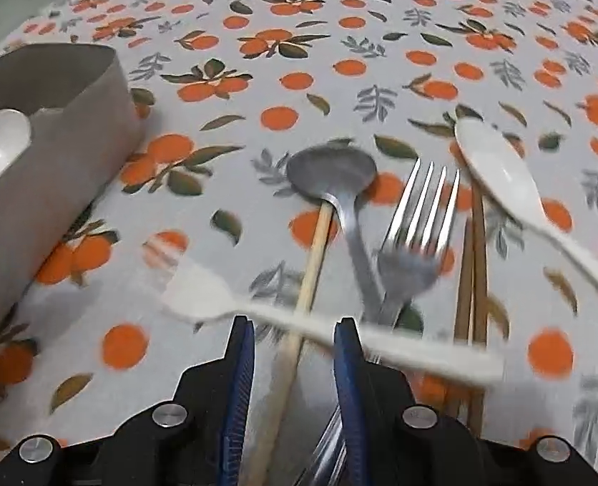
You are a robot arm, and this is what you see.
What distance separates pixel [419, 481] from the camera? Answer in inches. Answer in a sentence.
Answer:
Seen from the camera, pixel [419, 481] lies at a depth of 2.6 in.
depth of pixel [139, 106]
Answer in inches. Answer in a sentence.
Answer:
The depth of pixel [139, 106] is 10.4 in.
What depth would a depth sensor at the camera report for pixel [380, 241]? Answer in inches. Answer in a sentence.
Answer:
In this image, the depth of pixel [380, 241] is roughly 7.5 in.
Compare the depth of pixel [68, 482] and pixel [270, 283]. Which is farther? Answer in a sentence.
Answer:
When pixel [68, 482] and pixel [270, 283] are compared by camera distance, the farther is pixel [270, 283].
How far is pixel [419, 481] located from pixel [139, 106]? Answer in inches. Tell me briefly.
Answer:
Straight-line distance, pixel [419, 481] to pixel [139, 106]: 10.5 in.
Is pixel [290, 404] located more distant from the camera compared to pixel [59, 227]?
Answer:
no
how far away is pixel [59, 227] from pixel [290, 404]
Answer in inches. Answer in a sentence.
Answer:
The 3D distance between pixel [290, 404] and pixel [59, 227] comes to 5.5 in.
